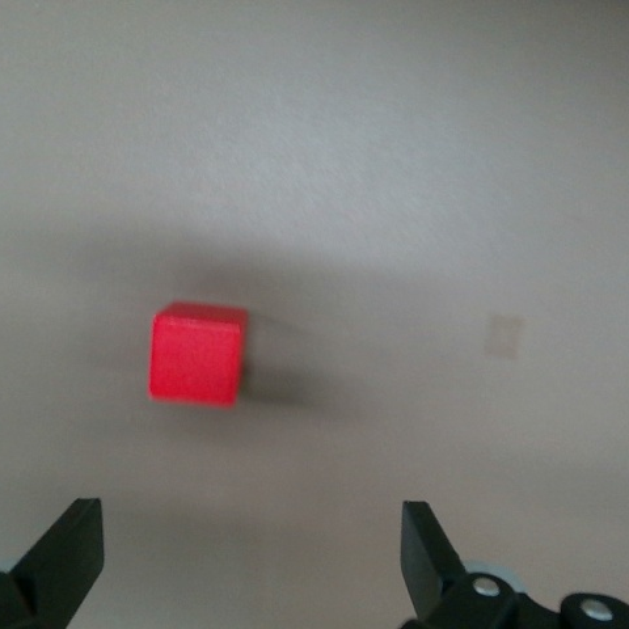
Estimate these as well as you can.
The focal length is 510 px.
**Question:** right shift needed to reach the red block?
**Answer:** no

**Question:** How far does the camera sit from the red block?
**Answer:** 28.4 cm

